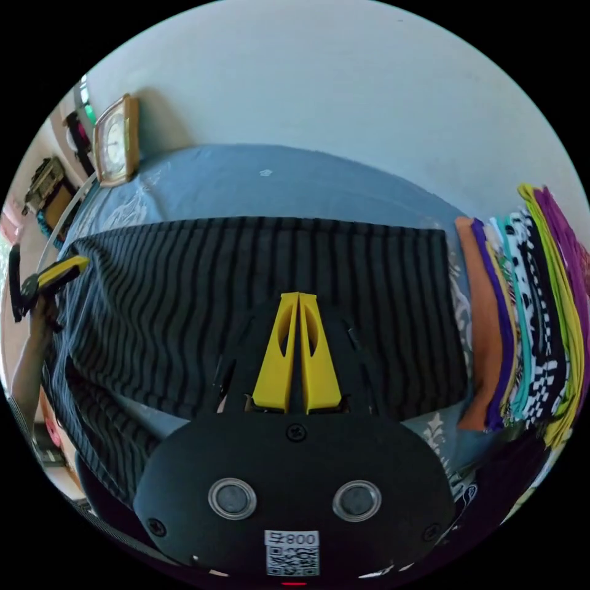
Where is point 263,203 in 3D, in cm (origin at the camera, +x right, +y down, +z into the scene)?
(-5.7, -16.3, 26.2)

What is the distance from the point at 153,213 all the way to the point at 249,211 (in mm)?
237

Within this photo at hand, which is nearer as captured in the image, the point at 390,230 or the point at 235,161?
the point at 390,230

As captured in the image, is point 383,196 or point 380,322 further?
point 383,196

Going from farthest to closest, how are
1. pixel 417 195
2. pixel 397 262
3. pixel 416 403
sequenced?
pixel 417 195 > pixel 397 262 > pixel 416 403

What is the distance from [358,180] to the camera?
282 millimetres

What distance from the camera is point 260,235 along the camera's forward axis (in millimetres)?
225

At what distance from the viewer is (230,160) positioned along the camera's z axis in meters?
0.306

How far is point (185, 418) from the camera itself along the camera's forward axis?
0.159 metres

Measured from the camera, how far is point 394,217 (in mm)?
260

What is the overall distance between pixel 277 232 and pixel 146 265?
0.220 m

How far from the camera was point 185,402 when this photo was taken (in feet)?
0.543

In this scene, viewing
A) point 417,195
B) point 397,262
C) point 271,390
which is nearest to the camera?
point 271,390

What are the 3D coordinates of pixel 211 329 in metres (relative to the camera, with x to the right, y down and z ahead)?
(-0.105, 0.036, 0.192)

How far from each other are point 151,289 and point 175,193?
240 millimetres

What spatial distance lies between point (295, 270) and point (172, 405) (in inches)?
9.44

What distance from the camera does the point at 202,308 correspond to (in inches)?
7.83

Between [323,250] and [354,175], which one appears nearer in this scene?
[323,250]

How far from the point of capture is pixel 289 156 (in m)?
0.304

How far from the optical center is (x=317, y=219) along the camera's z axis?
231mm

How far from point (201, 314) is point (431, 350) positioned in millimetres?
305

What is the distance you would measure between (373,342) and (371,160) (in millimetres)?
391

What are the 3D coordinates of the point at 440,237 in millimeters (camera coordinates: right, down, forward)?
(237, -104, 218)
